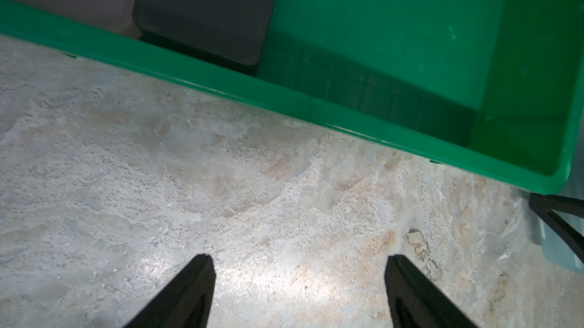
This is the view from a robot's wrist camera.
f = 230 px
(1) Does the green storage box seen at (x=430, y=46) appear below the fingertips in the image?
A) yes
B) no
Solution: B)
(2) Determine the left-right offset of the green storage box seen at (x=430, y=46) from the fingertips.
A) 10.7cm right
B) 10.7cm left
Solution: A)
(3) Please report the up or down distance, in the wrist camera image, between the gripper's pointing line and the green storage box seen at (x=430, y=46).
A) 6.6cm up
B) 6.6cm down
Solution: A)
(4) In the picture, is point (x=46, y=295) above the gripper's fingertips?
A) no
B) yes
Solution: A)
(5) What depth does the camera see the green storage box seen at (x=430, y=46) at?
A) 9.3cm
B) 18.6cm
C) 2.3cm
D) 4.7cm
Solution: B)
